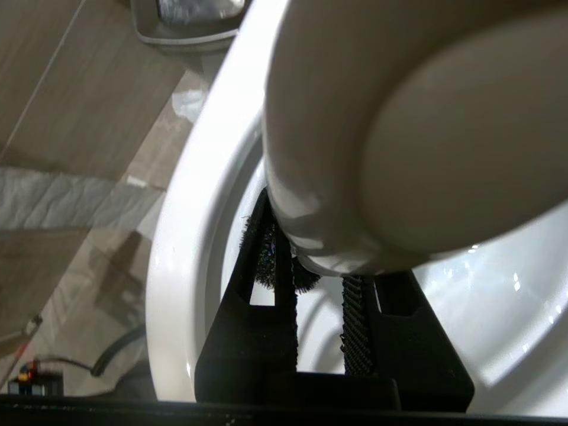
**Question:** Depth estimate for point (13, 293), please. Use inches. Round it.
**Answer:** approx. 30 inches

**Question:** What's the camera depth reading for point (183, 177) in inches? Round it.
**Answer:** approx. 12 inches

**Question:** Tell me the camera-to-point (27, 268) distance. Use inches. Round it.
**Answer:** approx. 29 inches

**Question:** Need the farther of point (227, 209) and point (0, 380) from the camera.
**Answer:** point (0, 380)

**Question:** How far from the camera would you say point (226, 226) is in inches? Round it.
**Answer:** approx. 13 inches

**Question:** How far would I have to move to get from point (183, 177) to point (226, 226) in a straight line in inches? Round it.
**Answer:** approx. 2 inches

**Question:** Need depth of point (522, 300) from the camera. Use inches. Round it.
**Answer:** approx. 13 inches

